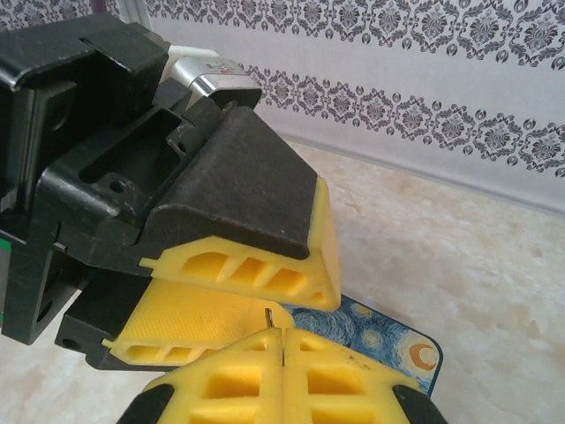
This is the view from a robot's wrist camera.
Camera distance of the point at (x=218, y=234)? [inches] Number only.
2.9

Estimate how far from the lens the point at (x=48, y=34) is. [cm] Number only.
6.6

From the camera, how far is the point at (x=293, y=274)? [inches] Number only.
3.8

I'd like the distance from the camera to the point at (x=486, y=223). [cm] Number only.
45.6

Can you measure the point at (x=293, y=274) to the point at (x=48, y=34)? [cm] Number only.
7.7

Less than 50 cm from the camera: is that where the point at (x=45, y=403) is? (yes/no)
Yes.

